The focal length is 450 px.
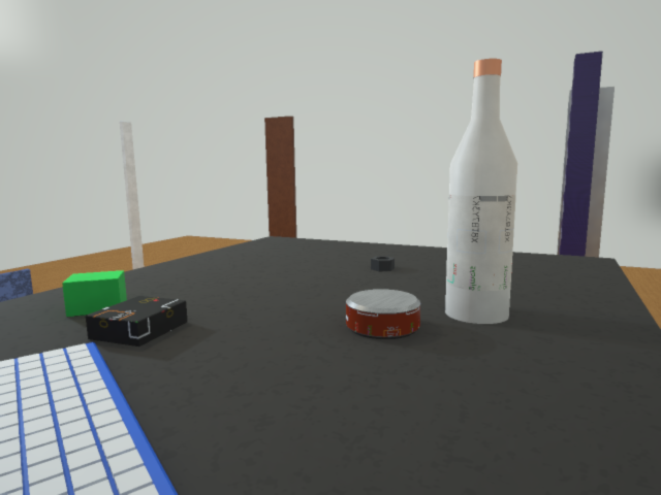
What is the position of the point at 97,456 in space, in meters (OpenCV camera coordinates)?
(-0.137, 0.123, 0.262)

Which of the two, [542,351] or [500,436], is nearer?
[500,436]

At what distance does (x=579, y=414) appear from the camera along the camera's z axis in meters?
0.331

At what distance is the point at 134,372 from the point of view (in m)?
0.409

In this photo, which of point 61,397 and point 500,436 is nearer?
point 500,436

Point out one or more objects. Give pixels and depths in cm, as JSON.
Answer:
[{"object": "nut", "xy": [382, 263], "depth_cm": 79.6}, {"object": "block", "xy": [93, 292], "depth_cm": 57.4}, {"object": "box", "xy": [136, 320], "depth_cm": 46.8}, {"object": "bottle", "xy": [481, 209], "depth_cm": 50.3}]

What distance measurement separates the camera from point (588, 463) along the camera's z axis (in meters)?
0.276

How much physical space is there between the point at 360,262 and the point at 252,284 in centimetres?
24.5

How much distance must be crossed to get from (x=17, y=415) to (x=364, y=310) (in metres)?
0.309

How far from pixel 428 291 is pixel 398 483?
0.425 metres

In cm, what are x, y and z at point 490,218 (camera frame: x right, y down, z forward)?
(18.0, -3.3, 50.2)

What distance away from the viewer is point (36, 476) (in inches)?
9.65

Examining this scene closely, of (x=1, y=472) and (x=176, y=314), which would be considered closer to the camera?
(x=1, y=472)

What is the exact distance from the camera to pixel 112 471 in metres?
0.249

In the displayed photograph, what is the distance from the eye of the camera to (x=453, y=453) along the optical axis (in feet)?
0.943

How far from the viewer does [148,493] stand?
0.759ft

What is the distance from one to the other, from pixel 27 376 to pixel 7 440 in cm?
9.8

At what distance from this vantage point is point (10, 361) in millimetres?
396
